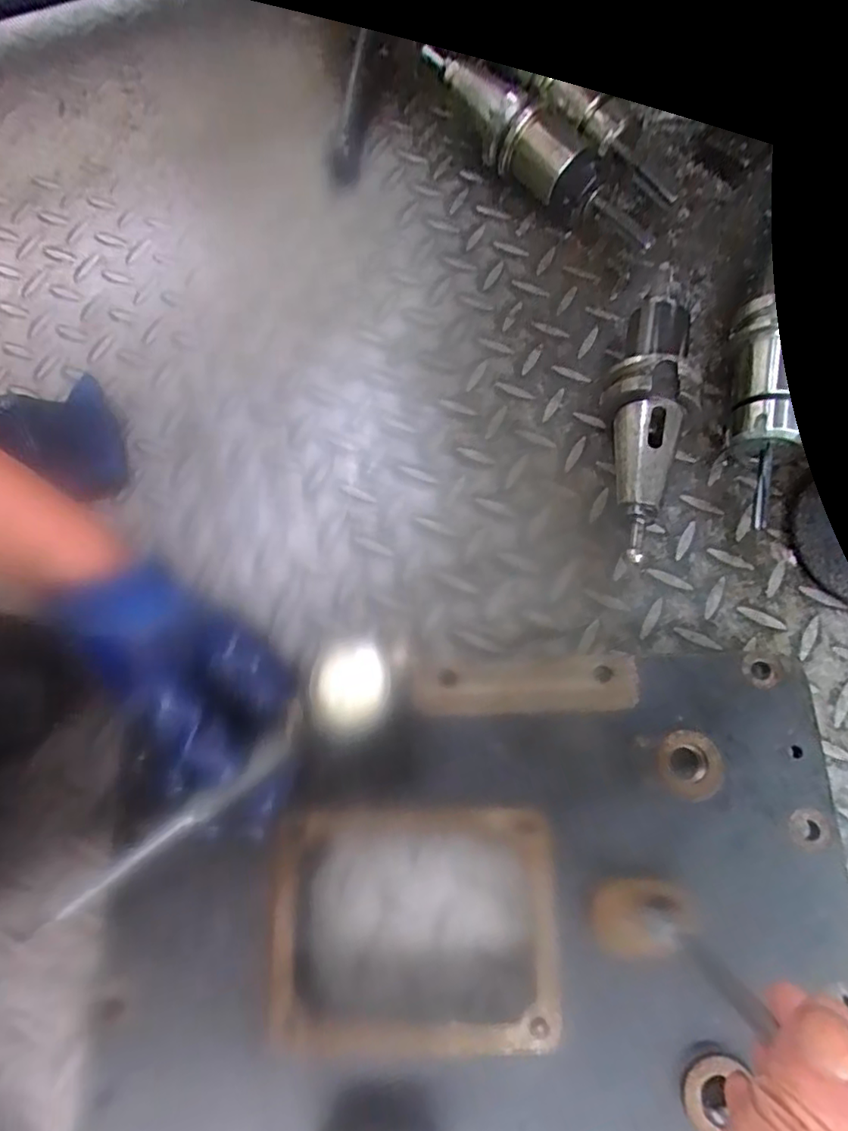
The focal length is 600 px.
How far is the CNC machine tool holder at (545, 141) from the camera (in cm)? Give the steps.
Opposite edges: (433, 70), (647, 231)
Physical span ~ 20.6 cm
Span in pixels = sqrt((647 - 433)**2 + (231 - 70)**2) = 268 px
Depth = focal length * physical span / span in pixels = 600 * 20.6 / 268 = 46.1 cm
